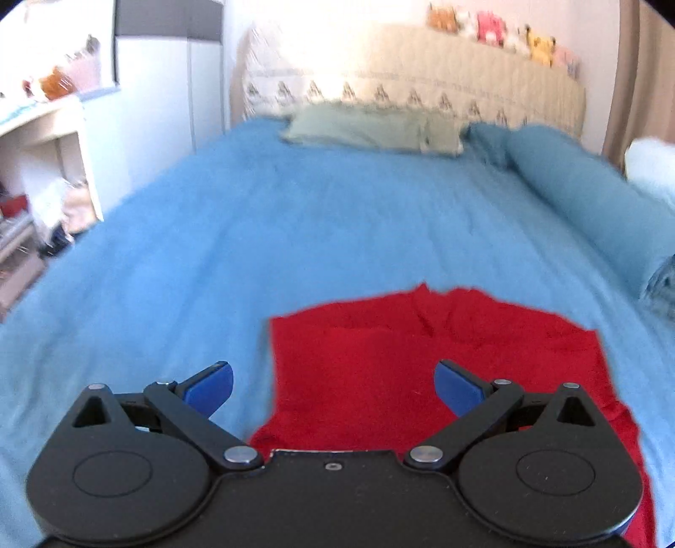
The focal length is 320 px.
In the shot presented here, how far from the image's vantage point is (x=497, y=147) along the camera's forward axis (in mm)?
1062

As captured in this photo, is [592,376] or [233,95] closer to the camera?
[592,376]

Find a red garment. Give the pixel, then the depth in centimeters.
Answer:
[379, 358], 33.2 centimeters

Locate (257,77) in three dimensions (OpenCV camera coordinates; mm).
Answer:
(-390, -1071, 1242)

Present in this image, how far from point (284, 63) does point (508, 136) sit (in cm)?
107.0

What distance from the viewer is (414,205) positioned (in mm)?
677

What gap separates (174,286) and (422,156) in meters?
0.939

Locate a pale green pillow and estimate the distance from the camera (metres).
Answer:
(376, 128), 1.032 metres

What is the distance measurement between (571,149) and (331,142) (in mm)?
828

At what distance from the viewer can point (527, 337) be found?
0.367 metres

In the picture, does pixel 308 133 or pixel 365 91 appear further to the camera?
pixel 365 91

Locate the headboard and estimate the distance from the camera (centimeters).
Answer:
(422,75), 116.9 centimeters

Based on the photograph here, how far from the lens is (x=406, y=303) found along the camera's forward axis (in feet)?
1.354

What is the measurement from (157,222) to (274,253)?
26.8 centimetres

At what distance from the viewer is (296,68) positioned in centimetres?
120.5

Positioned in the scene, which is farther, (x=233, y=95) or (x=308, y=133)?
(x=233, y=95)

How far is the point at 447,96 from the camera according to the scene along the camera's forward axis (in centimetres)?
120.7

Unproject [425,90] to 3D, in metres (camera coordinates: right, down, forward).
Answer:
(0.412, -0.957, 1.207)

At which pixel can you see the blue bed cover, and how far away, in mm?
(253, 236), 518 mm

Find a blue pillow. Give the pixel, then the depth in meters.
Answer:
(590,190), 0.585 meters

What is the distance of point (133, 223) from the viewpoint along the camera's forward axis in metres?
0.520

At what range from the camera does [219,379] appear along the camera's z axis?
121 millimetres
